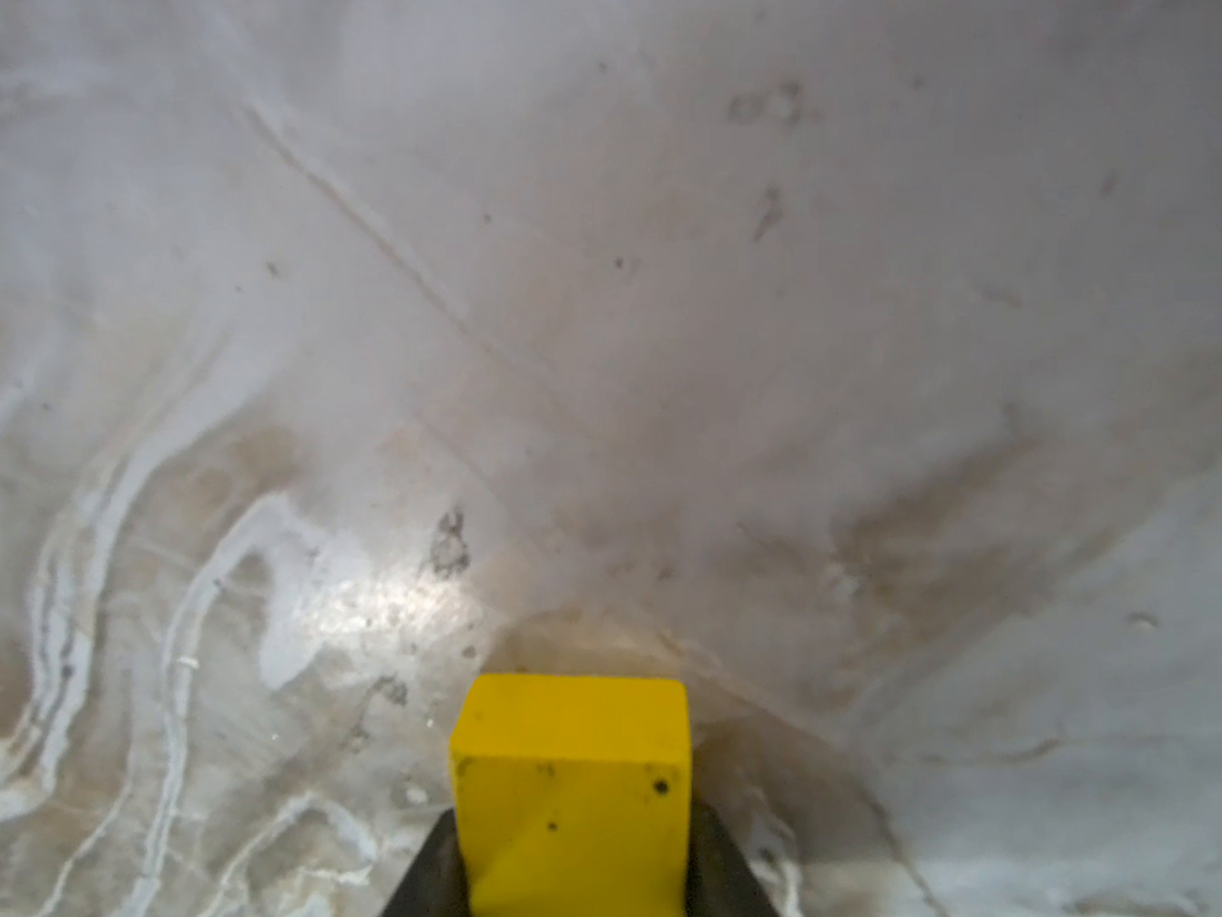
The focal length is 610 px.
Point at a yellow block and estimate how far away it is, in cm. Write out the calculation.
Pixel: (570, 750)
Endpoints: (464, 859), (686, 859)
Span in pixels = 686 − 464 = 222 px
Actual span ≈ 2.9 cm
Distance from the camera = focal length × actual span / span in pixels = 610 × 2.9 / 222 = 8.0 cm
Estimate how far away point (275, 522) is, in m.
0.08
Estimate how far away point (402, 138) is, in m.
0.07
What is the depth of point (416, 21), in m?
0.06
